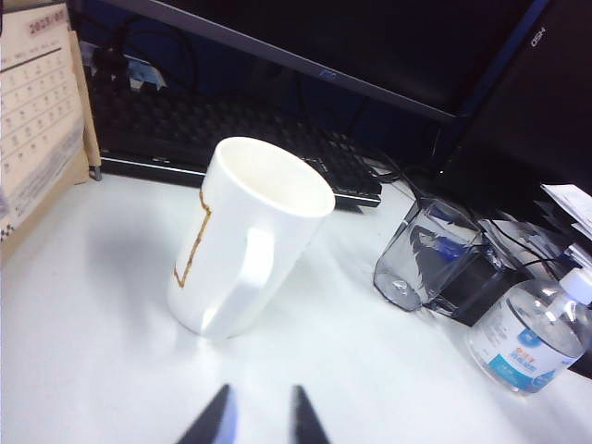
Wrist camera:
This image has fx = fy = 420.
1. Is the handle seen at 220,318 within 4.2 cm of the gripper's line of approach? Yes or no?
No.
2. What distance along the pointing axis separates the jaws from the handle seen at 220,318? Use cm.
12 cm.
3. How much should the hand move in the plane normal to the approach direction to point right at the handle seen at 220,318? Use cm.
4 cm left, 9 cm down.
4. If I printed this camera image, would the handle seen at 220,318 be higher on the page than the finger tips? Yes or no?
Yes.
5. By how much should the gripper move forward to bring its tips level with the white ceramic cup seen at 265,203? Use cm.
About 14 cm.
